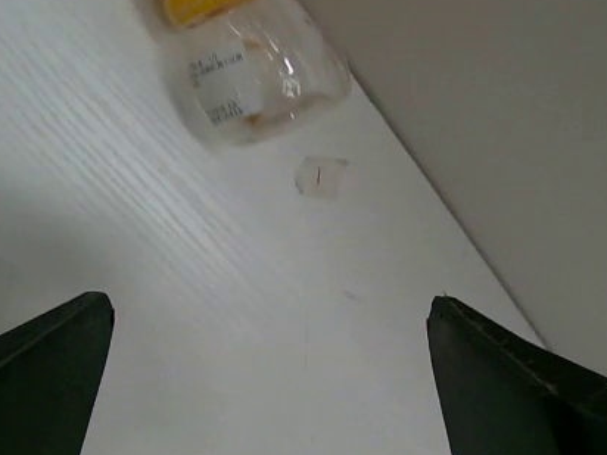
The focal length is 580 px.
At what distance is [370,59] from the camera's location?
315 mm

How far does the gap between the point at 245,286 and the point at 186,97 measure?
96 mm

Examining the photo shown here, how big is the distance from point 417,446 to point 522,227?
5.83 inches

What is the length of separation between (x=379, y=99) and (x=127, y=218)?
0.509 ft

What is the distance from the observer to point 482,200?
0.348 metres

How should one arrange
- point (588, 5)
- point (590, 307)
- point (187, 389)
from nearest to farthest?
point (588, 5) < point (187, 389) < point (590, 307)

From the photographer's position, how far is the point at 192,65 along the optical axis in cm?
24.5

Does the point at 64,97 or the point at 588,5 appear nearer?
the point at 588,5

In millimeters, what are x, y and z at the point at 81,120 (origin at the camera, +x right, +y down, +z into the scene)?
(-96, -47, 249)

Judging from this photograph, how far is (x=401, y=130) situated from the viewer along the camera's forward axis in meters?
0.331

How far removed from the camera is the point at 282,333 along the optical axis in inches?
11.94

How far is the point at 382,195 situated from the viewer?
326 millimetres

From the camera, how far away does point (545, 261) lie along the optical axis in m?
0.361

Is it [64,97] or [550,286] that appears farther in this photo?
[550,286]

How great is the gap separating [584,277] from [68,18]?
0.310 metres

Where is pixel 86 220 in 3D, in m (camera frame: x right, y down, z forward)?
(-0.096, -0.003, 0.253)

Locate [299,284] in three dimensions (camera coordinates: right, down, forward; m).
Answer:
(-0.002, 0.030, 0.306)

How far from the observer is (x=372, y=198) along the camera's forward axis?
0.323 m

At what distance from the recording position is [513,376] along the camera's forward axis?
9.3 centimetres

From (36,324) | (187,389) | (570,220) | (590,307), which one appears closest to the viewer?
(36,324)

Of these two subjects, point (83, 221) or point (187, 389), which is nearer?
point (83, 221)

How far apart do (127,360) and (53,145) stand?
0.336 ft

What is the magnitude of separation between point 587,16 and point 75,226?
0.738 feet
